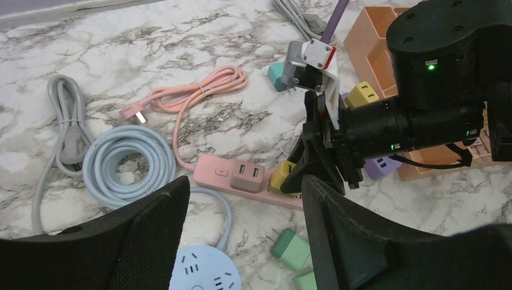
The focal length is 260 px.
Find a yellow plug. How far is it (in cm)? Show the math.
Position in the image: (285, 167)
Edges: (272, 192), (288, 160)
Size in pixels = √((288 − 272)² + (192 − 160)²) = 36 px
Real size ≈ 4.9 cm
Distance = focal length × real size / size in pixels = 260 × 4.9 / 36 = 35.4 cm
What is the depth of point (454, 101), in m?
0.203
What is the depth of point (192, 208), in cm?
37.7
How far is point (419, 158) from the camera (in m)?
0.464
